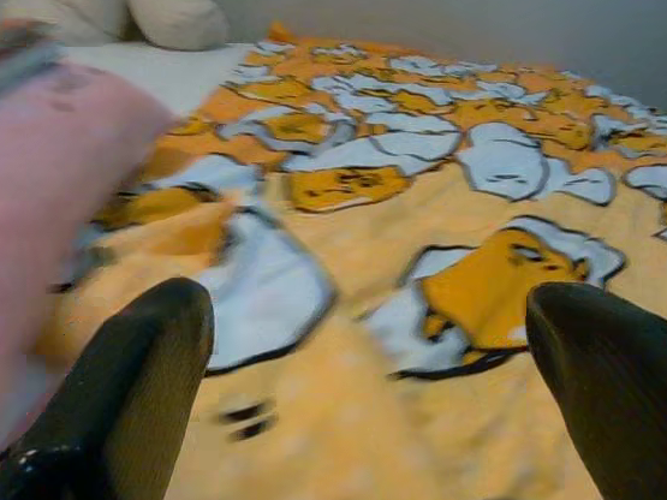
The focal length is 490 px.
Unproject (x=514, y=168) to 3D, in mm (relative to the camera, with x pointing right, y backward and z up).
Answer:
(206, -560, 92)

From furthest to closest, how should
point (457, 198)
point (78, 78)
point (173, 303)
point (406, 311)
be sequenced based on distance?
1. point (457, 198)
2. point (78, 78)
3. point (406, 311)
4. point (173, 303)

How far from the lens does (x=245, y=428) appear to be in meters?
0.215

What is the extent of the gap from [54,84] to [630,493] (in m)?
0.414

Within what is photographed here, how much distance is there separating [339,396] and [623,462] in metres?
0.165

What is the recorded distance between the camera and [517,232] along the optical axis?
0.397m

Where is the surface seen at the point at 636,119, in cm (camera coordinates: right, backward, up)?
(50.7, -82.3, 21.8)

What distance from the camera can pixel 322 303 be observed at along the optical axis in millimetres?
269

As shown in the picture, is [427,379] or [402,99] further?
[402,99]

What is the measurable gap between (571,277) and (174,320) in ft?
1.179

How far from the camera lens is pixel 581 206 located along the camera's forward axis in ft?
1.579

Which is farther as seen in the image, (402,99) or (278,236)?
(402,99)

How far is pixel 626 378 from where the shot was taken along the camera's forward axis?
0.071 m

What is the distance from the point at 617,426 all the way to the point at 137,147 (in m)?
0.431

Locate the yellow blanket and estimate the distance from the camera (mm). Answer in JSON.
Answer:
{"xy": [430, 210], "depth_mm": 458}

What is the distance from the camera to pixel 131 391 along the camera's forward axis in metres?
0.064

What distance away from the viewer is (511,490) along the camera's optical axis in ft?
0.774

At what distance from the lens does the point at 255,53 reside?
1102mm
